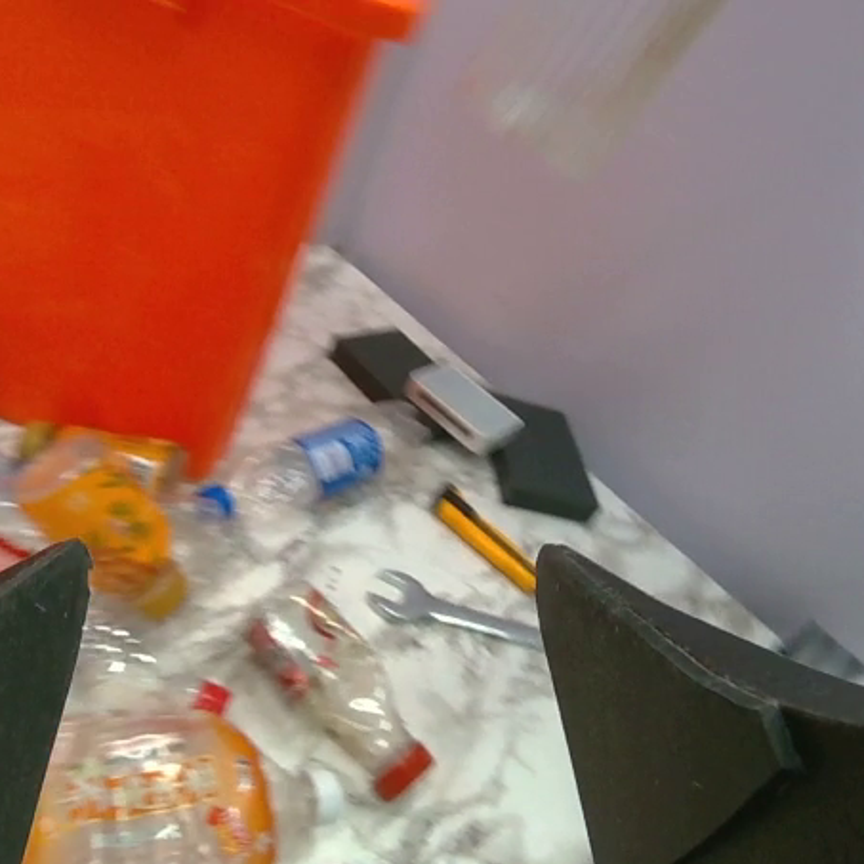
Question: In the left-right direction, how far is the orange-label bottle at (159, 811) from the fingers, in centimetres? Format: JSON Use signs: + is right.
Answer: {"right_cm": -8.4}

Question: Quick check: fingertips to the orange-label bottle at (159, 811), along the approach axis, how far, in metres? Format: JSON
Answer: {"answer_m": 0.023}

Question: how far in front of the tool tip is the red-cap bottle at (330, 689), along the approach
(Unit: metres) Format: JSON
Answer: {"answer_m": 0.119}

